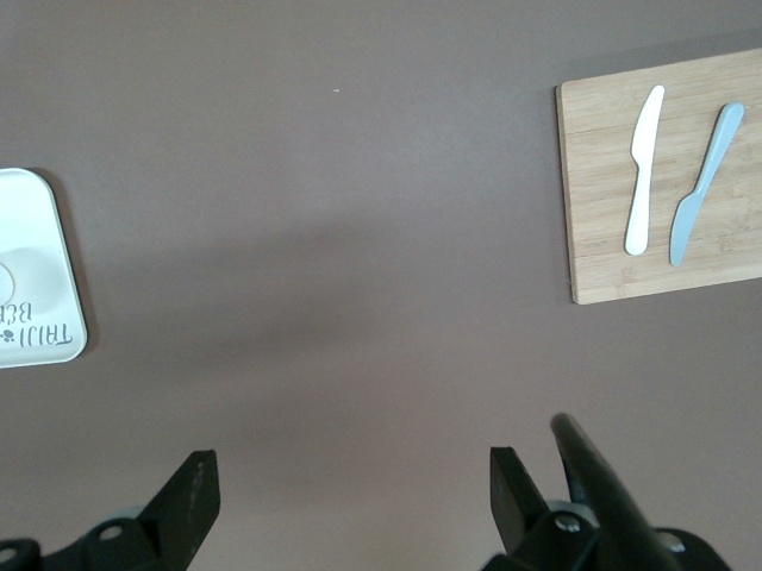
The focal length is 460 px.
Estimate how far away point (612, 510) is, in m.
0.10
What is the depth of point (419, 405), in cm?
55.3
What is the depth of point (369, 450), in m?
0.57
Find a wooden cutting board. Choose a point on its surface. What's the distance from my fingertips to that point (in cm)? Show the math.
Where the fingertips would meet: pixel (353, 455), depth ~ 16.4 cm
Wooden cutting board: pixel (599, 107), depth ~ 47.1 cm
Ahead = object depth - fingertip depth = 47.1 - 16.4 = 30.7 cm
Right of the fingertips ~ 23.3 cm
Down from the fingertips ~ -24.5 cm
Straight-line distance = sqrt(ahead**2 + right**2 + down**2) = sqrt(30.7**2 + 23.3**2 + (-24.5)**2) = 45.7 cm
